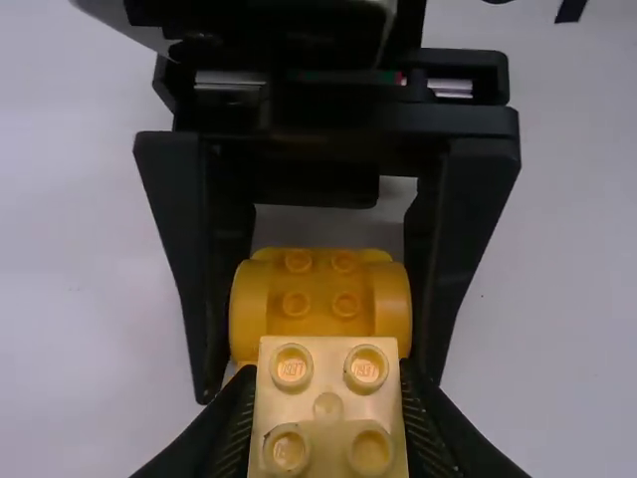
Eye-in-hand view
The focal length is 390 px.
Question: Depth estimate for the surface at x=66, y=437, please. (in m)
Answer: 0.126 m.

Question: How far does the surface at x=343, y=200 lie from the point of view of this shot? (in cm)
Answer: 15.0 cm.

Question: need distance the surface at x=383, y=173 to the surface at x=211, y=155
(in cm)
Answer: 5.8 cm.

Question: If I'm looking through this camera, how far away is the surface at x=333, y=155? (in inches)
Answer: 4.4 in.

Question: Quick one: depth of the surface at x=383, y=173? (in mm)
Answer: 134 mm.

